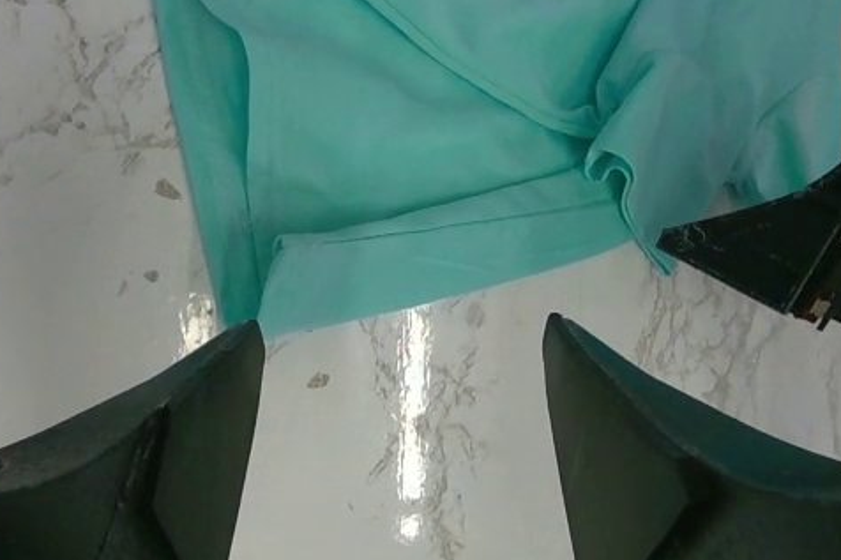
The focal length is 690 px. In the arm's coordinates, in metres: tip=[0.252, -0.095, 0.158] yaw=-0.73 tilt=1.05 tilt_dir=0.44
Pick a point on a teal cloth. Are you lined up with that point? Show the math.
Teal cloth: at (474, 55)
Going straight down, the gripper lands at: (189, 315)
Offset right in the picture ≈ 0.141 m
Offset up in the picture ≈ 0.129 m
Picture right, in the arm's axes = (cos(yaw), sin(yaw)) = (cos(-0.73), sin(-0.73)) = (0.745, -0.667)
Picture up, in the arm's axes = (-sin(yaw), cos(yaw)) = (0.667, 0.745)
Move = offset right * picture right + offset up * picture up = 0.141 * (0.745, -0.667) + 0.129 * (0.667, 0.745) = (0.191, 0.002) m
Target = tip + move = (0.252, -0.095) + (0.191, 0.002) = (0.443, -0.093) m
Distance to move = sqrt(0.191^2 + 0.002^2) = 0.191 m
Lined up (within 0.02 m)? 0.191 >= 0.02, so no
